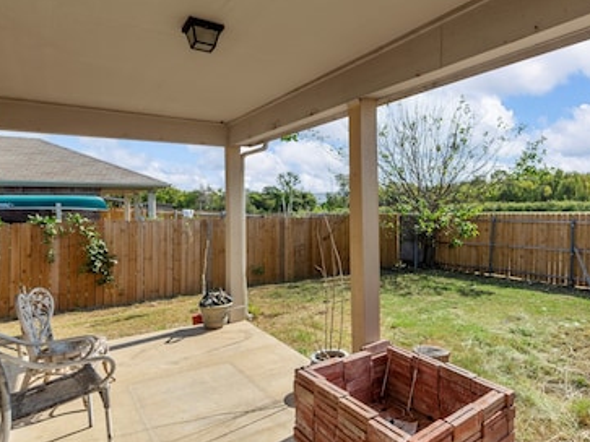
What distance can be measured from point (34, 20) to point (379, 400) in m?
3.20

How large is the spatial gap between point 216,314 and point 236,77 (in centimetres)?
295

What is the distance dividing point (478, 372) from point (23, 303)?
3758 mm

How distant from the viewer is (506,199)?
12527 mm

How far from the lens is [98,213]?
1289 centimetres

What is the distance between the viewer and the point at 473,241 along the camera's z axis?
8995mm

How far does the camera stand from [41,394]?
2.76 meters

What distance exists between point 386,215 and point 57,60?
7.60 meters

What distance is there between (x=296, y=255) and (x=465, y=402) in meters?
7.04

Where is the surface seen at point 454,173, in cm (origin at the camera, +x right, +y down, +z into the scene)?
(372, -111, 883)

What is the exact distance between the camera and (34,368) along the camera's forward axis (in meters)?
2.54

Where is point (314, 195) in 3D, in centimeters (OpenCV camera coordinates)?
(114, -120, 1907)

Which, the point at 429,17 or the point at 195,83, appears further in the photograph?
the point at 195,83

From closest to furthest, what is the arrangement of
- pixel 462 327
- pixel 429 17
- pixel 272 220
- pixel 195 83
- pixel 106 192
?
pixel 429 17 → pixel 195 83 → pixel 462 327 → pixel 272 220 → pixel 106 192

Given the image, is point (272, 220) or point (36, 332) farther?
point (272, 220)

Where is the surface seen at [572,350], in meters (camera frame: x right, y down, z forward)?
(2.92, 1.36, 3.82)

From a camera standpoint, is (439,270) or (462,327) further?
(439,270)

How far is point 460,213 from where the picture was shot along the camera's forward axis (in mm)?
8677

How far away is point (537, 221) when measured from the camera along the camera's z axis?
7.59 m

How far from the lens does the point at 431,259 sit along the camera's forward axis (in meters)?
9.89

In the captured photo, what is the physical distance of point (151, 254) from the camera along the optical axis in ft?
25.1

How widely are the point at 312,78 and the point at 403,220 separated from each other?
23.9 feet

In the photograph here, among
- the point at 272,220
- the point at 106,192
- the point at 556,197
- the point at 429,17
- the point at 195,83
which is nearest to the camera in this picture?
the point at 429,17
